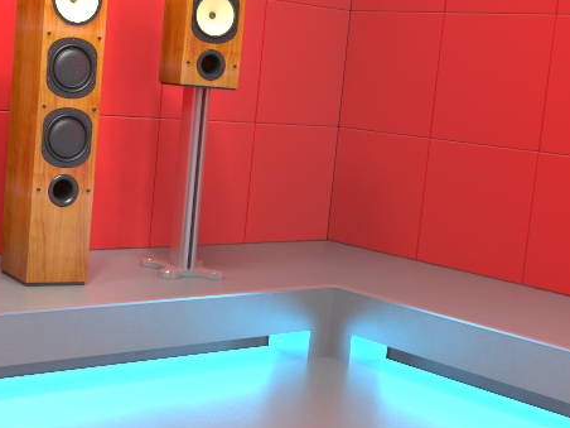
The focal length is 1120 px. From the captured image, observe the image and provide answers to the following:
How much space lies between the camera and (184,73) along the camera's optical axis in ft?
11.9

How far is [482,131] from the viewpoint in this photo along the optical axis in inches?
174

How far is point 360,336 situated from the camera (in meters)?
3.81

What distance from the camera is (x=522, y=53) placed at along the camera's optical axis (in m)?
4.29

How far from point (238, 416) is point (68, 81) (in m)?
1.11

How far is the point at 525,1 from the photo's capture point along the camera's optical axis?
428 centimetres

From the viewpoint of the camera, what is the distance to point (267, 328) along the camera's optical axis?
369cm

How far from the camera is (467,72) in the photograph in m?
4.46

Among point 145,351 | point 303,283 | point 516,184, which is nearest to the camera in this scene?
point 145,351

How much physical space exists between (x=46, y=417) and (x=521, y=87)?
2279 millimetres

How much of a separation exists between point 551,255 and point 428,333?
83 centimetres

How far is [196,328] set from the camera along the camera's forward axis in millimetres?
3465

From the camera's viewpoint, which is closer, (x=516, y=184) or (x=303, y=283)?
(x=303, y=283)

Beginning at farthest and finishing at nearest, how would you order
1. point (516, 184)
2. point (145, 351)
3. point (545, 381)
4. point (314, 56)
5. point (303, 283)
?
point (314, 56)
point (516, 184)
point (303, 283)
point (145, 351)
point (545, 381)

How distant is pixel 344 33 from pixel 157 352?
74.0 inches

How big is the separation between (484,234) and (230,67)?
1318 millimetres

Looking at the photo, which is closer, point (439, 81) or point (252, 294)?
point (252, 294)

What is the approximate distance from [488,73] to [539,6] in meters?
0.31

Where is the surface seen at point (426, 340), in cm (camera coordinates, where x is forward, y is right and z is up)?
(361, 45, -40)

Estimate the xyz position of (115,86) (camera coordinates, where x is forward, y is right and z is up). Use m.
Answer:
(4.07, -0.62, 0.47)

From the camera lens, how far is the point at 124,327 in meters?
3.26

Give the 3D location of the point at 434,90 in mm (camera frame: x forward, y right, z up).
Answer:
(4576, 593, 495)

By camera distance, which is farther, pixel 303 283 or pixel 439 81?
pixel 439 81
